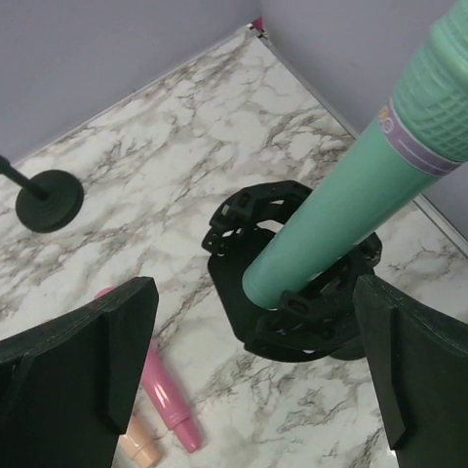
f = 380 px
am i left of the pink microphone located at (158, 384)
no
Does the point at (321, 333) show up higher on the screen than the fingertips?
no
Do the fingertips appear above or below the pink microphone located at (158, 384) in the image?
above
